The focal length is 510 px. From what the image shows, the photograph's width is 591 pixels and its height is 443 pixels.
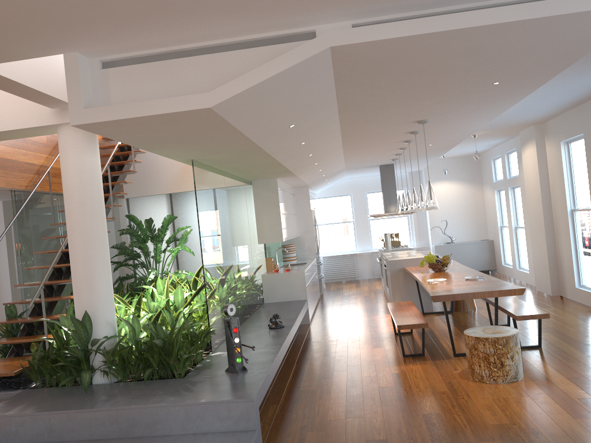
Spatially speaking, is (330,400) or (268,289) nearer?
(330,400)

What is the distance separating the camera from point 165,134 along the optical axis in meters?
3.68

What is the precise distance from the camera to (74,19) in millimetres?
2664

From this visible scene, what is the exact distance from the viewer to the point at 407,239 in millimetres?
12755

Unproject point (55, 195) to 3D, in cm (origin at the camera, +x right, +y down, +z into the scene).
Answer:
(-323, -35, 689)

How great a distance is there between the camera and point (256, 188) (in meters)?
7.89

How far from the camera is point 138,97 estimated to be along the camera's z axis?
3.20m

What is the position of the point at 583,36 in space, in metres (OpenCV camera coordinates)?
(1.82, -1.17, 3.23)

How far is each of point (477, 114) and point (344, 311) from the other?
4.13 meters

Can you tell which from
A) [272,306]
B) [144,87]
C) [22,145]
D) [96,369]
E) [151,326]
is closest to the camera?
[144,87]

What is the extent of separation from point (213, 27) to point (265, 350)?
3009mm

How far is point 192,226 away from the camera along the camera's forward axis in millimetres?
8692

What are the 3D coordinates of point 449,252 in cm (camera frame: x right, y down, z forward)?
(350, 70, 1161)

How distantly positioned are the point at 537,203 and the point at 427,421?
5655mm

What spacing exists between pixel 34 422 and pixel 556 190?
737 centimetres

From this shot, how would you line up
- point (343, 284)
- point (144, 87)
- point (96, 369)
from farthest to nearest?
point (343, 284)
point (96, 369)
point (144, 87)

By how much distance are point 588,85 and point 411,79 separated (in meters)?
2.87

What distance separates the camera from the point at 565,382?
424 cm

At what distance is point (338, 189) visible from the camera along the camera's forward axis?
12836 mm

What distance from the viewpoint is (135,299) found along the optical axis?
5.61 metres

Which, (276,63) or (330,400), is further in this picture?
(330,400)

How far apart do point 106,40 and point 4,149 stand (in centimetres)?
357

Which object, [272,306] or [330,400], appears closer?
[330,400]
